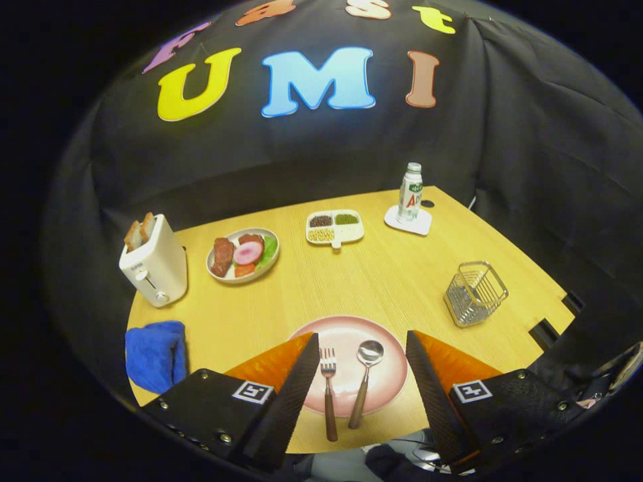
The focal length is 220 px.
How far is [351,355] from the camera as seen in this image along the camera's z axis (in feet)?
0.941

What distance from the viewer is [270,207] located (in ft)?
2.400

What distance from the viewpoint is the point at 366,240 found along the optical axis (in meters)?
0.540

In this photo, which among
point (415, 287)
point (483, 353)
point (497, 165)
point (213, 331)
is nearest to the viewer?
point (483, 353)

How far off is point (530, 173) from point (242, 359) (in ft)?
3.732

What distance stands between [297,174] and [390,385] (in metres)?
0.672

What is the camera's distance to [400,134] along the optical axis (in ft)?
2.118

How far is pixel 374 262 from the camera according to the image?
46.9 centimetres

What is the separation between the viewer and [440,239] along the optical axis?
0.523 m

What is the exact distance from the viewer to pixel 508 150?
23.89 inches

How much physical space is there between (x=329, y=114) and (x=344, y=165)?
8.22 inches

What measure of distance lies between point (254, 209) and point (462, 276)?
2.126 ft

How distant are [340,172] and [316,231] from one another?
279 millimetres

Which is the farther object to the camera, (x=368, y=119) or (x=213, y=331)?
(x=368, y=119)

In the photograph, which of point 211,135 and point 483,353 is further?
point 211,135

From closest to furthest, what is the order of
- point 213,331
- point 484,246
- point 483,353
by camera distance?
point 483,353
point 213,331
point 484,246

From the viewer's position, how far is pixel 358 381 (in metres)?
0.248

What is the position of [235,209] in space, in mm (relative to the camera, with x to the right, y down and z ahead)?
(-294, -120, 698)

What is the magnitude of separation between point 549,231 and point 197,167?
1309 millimetres

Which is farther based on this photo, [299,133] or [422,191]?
[422,191]

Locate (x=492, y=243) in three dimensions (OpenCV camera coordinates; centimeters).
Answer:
(48.1, 0.2, 48.8)

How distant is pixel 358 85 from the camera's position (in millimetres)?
501

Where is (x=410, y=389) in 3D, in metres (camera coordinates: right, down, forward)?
(0.113, 0.243, 0.224)
